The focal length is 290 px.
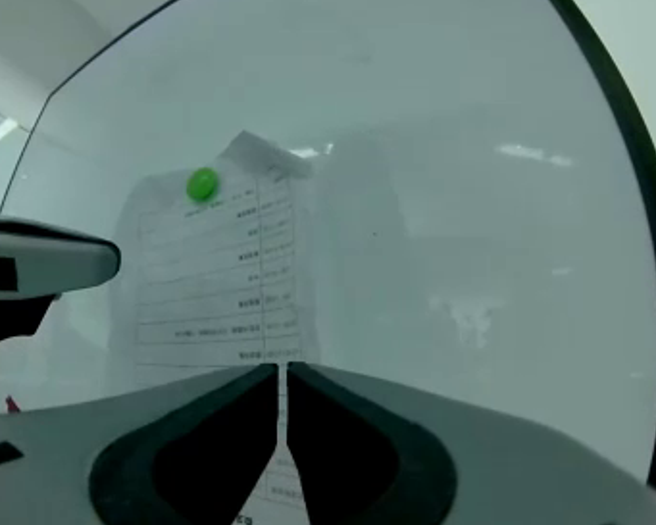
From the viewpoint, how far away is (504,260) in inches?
5.65

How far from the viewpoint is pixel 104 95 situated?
37.5 cm

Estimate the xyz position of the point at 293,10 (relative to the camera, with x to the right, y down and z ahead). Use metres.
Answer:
(-0.028, -0.275, 0.247)

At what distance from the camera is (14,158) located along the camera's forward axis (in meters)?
1.566

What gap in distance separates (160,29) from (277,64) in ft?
1.199

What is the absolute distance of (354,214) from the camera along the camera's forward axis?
6.90 inches

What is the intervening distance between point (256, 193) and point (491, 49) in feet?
0.671

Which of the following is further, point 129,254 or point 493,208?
point 129,254

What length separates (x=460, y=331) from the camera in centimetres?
14.3

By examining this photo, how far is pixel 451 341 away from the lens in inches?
5.66

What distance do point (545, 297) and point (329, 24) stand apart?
278 millimetres

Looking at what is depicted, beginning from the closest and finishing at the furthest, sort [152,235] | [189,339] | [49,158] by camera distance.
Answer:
1. [189,339]
2. [152,235]
3. [49,158]

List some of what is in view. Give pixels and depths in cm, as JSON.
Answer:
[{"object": "sheet", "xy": [233, 272], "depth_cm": 19.4}]

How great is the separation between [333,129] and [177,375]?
0.211 m

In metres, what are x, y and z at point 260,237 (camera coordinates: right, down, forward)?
(-0.046, -0.017, 0.193)

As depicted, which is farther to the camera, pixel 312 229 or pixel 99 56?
pixel 99 56

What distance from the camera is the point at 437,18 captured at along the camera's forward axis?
0.611 ft

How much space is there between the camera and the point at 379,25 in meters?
0.203
